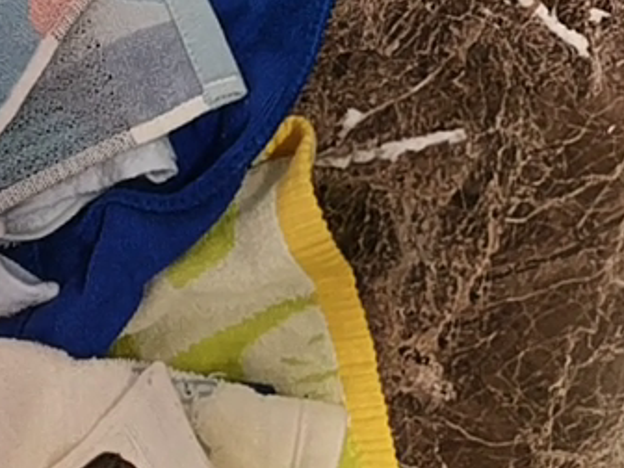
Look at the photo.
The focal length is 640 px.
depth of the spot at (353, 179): 23.0 cm
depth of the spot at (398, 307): 22.6 cm
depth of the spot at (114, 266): 21.7 cm
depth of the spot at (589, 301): 20.8 cm
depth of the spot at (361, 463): 22.6 cm
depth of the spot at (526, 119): 21.4 cm
